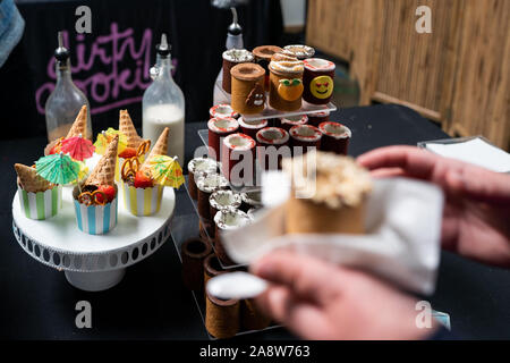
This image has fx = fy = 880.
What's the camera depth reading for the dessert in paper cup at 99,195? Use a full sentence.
The camera is 1.32 m from the dessert in paper cup at 99,195.
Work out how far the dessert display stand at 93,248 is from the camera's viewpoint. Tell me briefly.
Looks like 1.32 m.
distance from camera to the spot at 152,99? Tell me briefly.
Somewhere near 1.70 m.
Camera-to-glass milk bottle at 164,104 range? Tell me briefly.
The depth is 1.71 m.
